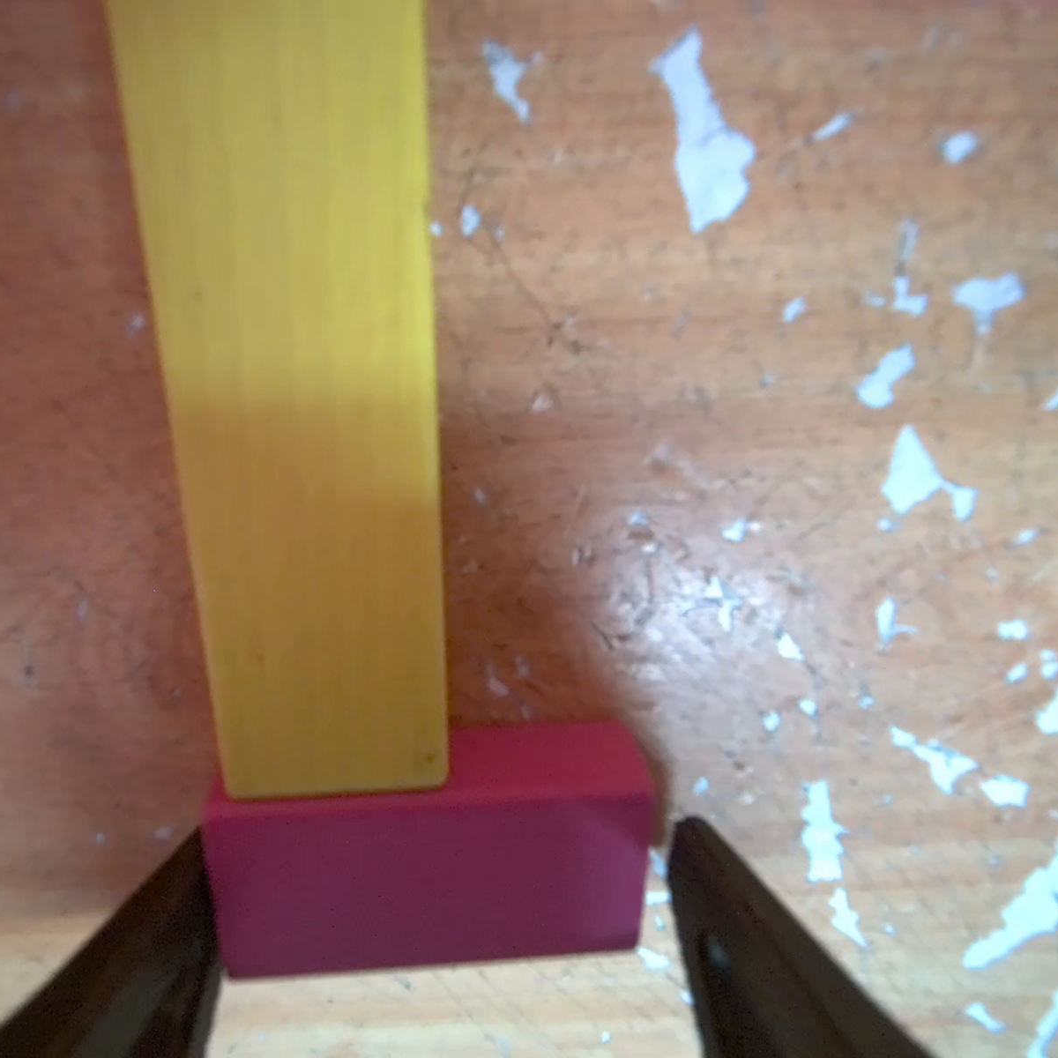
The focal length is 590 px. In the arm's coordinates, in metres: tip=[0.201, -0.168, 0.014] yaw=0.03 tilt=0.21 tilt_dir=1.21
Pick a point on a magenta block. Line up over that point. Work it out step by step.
Magenta block: pixel (426, 852)
Spot straight below the gripper: (444, 848)
Gap right in the picture ≈ -0.004 m
Gap up in the picture ≈ 0.011 m
Picture right, in the arm's axes = (cos(yaw), sin(yaw)) = (cos(0.03), sin(0.03)) = (1.000, 0.030)
Picture up, in the arm's axes = (-sin(yaw), cos(yaw)) = (-0.030, 1.000)
Move = gap right × picture right + gap up × picture up = -0.004 × (1.000, 0.030) + 0.011 × (-0.030, 1.000) = (-0.004, 0.011) m
Target = tip + move = (0.201, -0.168) + (-0.004, 0.011) = (0.197, -0.157) m
Distance to move = √((-0.004)² + 0.011²) = 0.012 m
Lined up to begin with (within 0.02 m)? 0.012 < 0.02, so yes
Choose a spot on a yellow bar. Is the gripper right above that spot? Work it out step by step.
Yellow bar: pixel (302, 392)
Spot straight below the gripper: (444, 848)
Gap right in the picture ≈ -0.016 m
Gap up in the picture ≈ 0.069 m
Picture right, in the arm's axes = (cos(yaw), sin(yaw)) = (cos(0.03), sin(0.03)) = (1.000, 0.030)
Picture up, in the arm's axes = (-sin(yaw), cos(yaw)) = (-0.030, 1.000)
Move = gap right × picture right + gap up × picture up = -0.016 × (1.000, 0.030) + 0.069 × (-0.030, 1.000) = (-0.018, 0.069) m
Target = tip + move = (0.201, -0.168) + (-0.018, 0.069) = (0.183, -0.099) m
Distance to move = √((-0.018)² + 0.069²) = 0.071 m
Lined up (within 0.02 m)? 0.071 ≥ 0.02, so no
